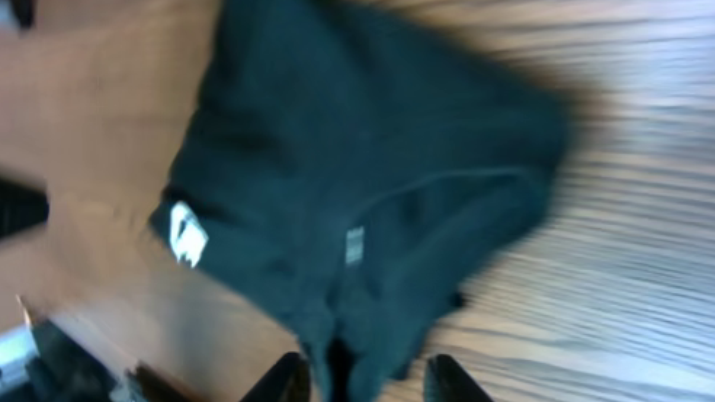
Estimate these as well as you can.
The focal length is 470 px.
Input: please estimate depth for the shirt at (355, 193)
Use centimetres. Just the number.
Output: 19.2
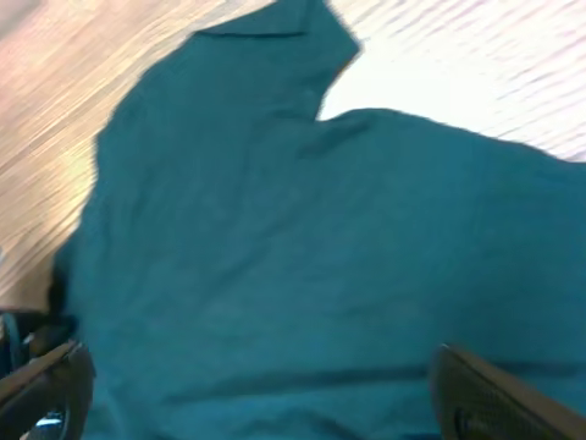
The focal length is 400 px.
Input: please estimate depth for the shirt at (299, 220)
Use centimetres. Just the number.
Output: 34.9
